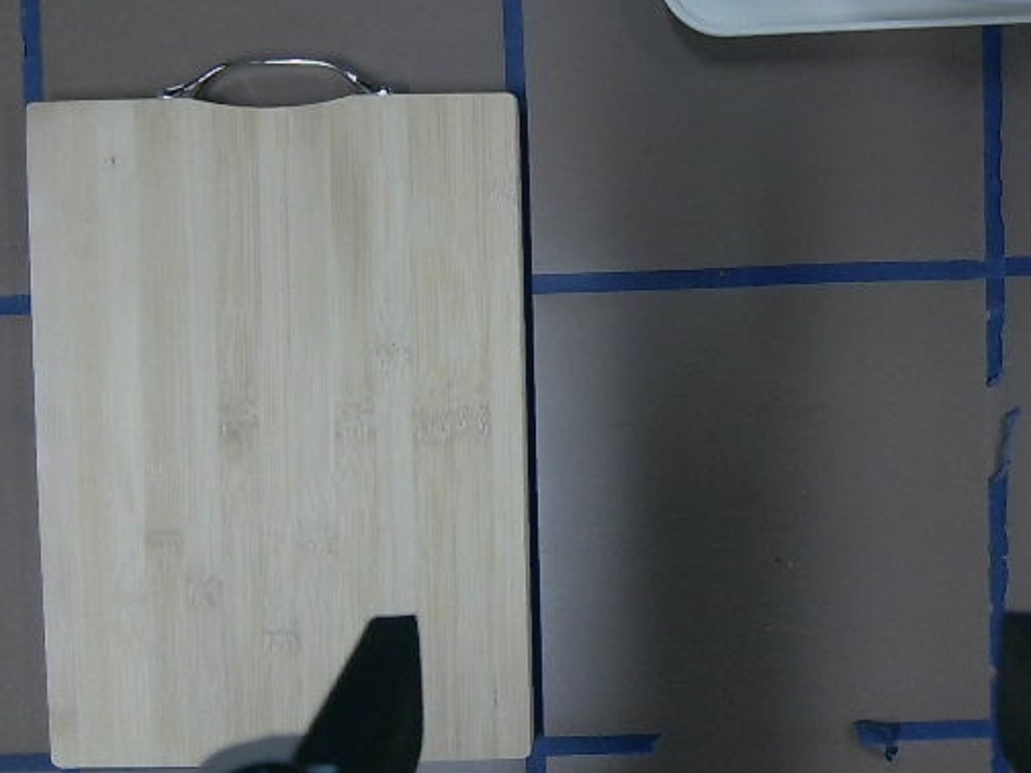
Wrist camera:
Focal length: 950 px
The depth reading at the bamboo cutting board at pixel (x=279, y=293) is nineteen inches.
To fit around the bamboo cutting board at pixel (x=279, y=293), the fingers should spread ten inches.
